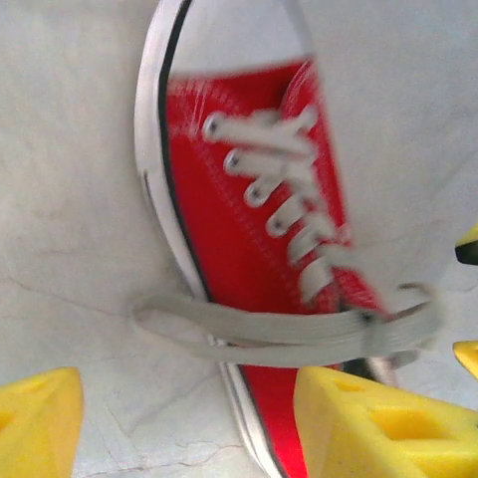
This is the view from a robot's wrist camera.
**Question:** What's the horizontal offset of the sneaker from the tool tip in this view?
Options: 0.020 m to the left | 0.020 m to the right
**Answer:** 0.020 m to the right

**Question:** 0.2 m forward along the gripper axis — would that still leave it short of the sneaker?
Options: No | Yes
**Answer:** No

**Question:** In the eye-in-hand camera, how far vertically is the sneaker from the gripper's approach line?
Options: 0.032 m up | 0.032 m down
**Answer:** 0.032 m up

